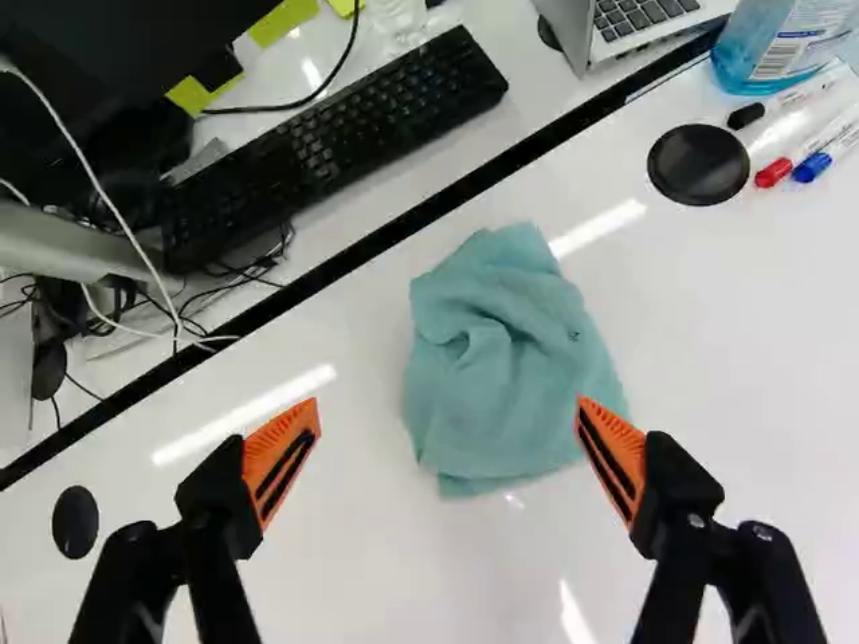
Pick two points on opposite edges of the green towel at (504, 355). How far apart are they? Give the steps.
True size ≈ 18.7 cm
Opposite edges: (402, 396), (592, 320)
Apparent size = √((592 − 402)² + (396 − 320)²) = 205 px
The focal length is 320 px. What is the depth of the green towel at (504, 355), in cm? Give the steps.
Depth = focal length × true size / apparent size = 320 × 18.7 / 205 = 29.2 cm
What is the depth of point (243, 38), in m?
0.469
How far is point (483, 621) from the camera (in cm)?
27.8
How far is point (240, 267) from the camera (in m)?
0.385
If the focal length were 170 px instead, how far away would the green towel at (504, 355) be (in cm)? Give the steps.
Depth = focal length × true size / apparent size = 170 × 18.7 / 205 = 15.5 cm
